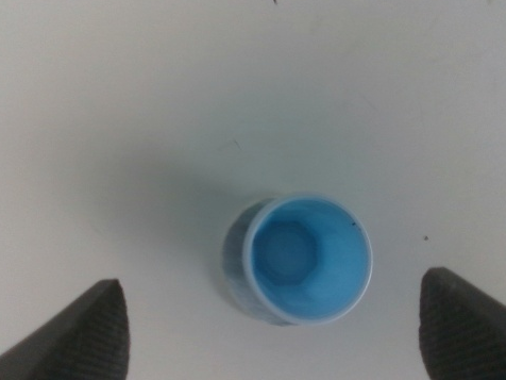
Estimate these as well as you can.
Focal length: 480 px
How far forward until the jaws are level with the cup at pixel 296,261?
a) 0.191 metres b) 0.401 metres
a
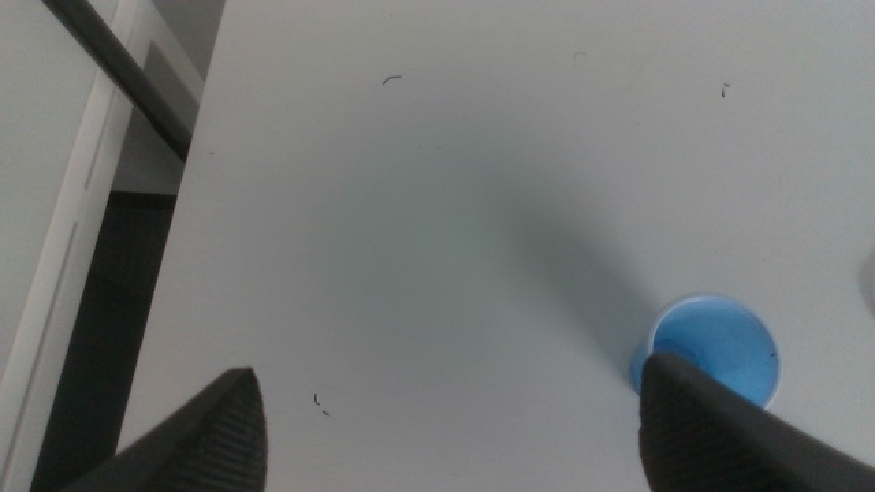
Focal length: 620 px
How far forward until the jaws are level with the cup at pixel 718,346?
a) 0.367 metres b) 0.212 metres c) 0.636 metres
b
